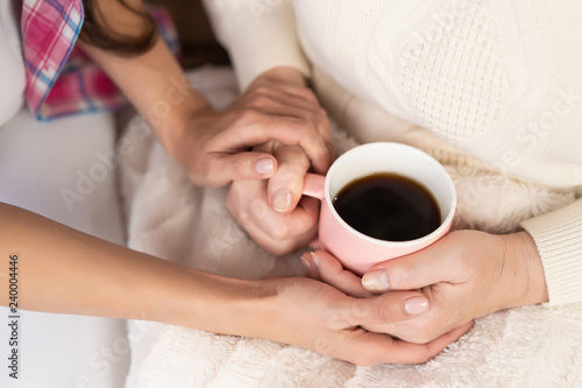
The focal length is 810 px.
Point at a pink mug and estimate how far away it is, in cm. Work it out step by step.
Position in the image: (369, 164)
Endpoints: (318, 238), (441, 166)
Size in pixels = sqrt((441 - 318)**2 + (238 - 166)**2) = 143 px
Real size ~ 9.3 cm
Distance = focal length * real size / size in pixels = 810 * 9.3 / 143 = 52.7 cm
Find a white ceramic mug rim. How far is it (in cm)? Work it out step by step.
Position in the image: (388, 242)
Endpoints: (325, 182), (455, 207)
Size in pixels = sqrt((455 - 325)**2 + (207 - 182)**2) = 132 px
Real size ~ 8.2 cm
Distance = focal length * real size / size in pixels = 810 * 8.2 / 132 = 50.3 cm
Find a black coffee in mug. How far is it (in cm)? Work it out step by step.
Position in the image: (388, 207)
Endpoints: (334, 198), (440, 217)
Size in pixels = sqrt((440 - 334)**2 + (217 - 198)**2) = 108 px
Real size ~ 7.1 cm
Distance = focal length * real size / size in pixels = 810 * 7.1 / 108 = 53.2 cm
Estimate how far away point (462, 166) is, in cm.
57.7
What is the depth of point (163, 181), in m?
0.631
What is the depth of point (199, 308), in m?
0.527
